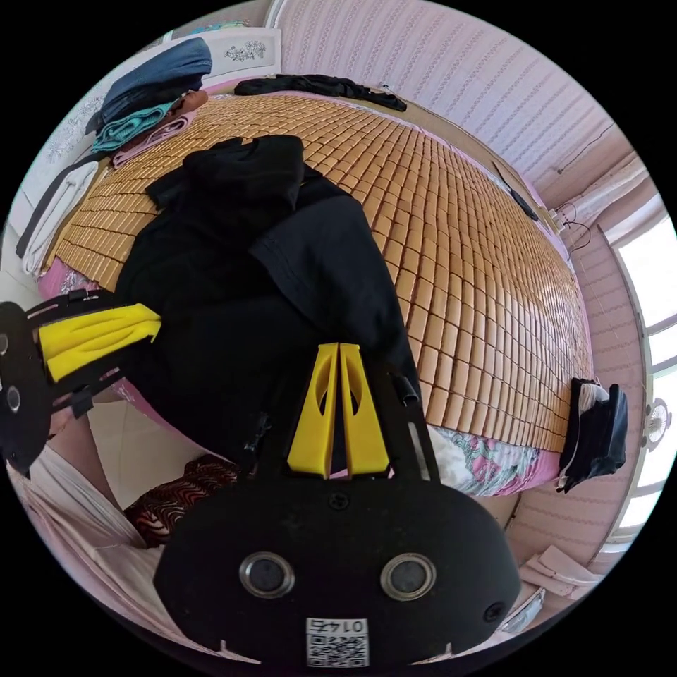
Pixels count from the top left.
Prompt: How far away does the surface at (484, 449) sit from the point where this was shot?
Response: 21.0 centimeters

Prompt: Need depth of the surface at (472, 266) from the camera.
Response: 26.9 centimeters

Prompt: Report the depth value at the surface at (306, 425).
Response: 7.0 centimeters

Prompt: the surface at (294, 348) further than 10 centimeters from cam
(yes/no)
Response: yes

